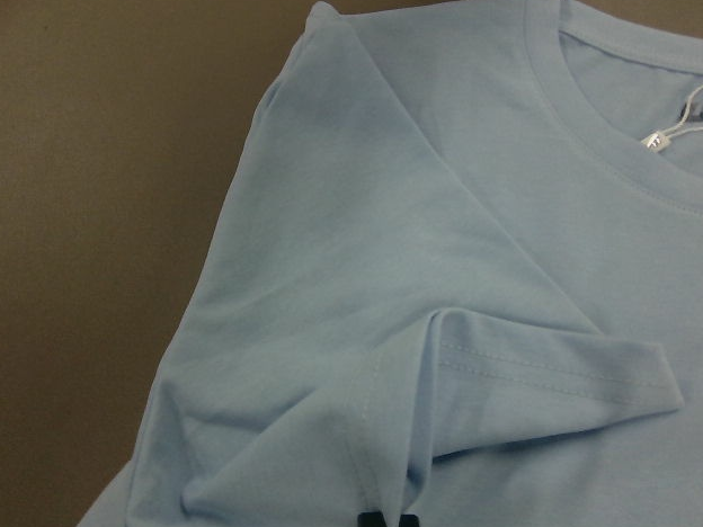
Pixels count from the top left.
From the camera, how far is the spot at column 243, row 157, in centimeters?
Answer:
23.5 centimeters
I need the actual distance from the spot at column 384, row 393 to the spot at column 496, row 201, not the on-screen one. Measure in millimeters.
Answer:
100 millimeters
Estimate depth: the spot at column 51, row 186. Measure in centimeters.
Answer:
25.1 centimeters
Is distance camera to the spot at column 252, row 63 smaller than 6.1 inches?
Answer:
no
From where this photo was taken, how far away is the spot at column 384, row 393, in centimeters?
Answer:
17.6 centimeters
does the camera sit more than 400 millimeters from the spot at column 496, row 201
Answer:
no
